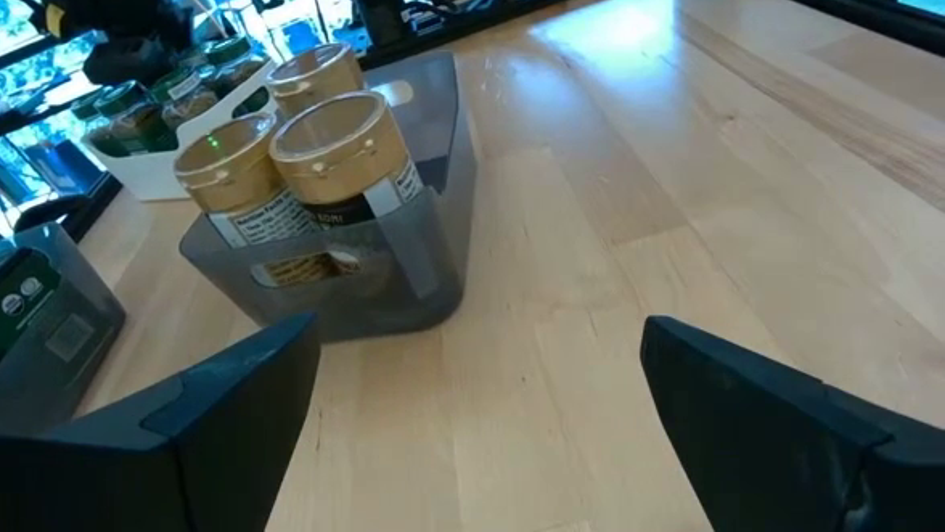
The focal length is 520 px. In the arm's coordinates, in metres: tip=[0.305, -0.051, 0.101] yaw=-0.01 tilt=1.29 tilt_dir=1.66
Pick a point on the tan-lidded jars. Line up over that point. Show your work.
Tan-lidded jars: pixel (338, 145)
Spot straight below the gripper: below the picture
Error right in the picture ≈ -0.052 m
Error up in the picture ≈ 0.118 m
Picture right, in the arm's axes = (cos(yaw), sin(yaw)) = (cos(-0.01), sin(-0.01)) = (1.000, -0.010)
Picture up, in the arm's axes = (-sin(yaw), cos(yaw)) = (0.010, 1.000)
Move = error right × picture right + error up × picture up = -0.052 × (1.000, -0.010) + 0.118 × (0.010, 1.000) = (-0.051, 0.119) m
New position = tip + move = (0.305, -0.051) + (-0.051, 0.119) = (0.254, 0.068) m
Length of the move = √((-0.051)² + 0.119²) = 0.129 m
Already lined up (within 0.02 m)? 0.129 ≥ 0.02, so no
